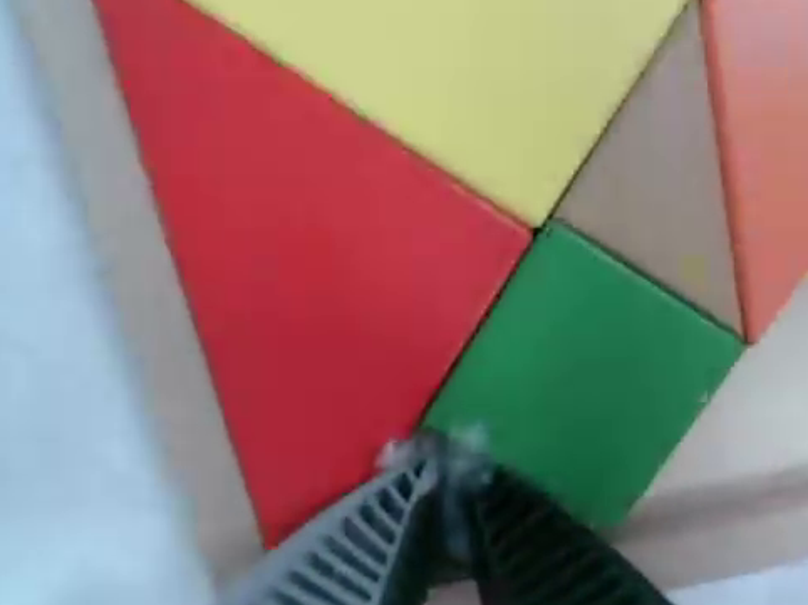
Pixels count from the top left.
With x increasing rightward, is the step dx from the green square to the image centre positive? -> no
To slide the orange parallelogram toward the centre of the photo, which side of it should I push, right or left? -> right
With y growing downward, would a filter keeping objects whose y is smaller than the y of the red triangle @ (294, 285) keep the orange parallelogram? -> yes
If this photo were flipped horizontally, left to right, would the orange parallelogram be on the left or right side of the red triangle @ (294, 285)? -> left
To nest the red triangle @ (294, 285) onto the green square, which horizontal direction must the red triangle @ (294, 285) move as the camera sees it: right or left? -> right
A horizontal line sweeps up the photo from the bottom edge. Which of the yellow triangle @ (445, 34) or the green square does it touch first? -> the green square
